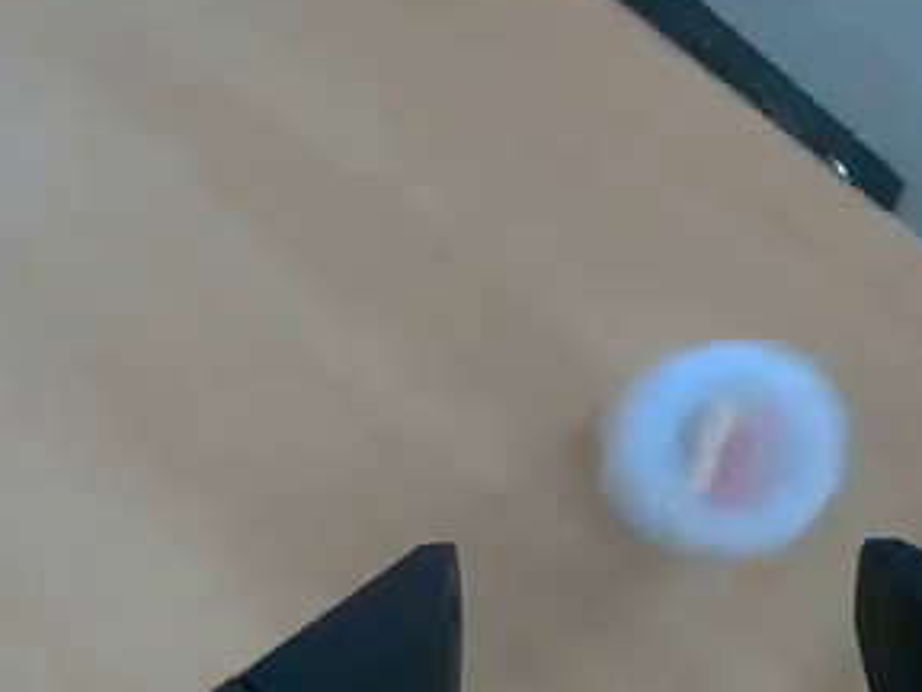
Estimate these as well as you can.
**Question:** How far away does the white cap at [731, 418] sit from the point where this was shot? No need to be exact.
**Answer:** Roughly 0.22 m from the viewpoint.

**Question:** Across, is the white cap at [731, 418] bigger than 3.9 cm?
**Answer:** Yes

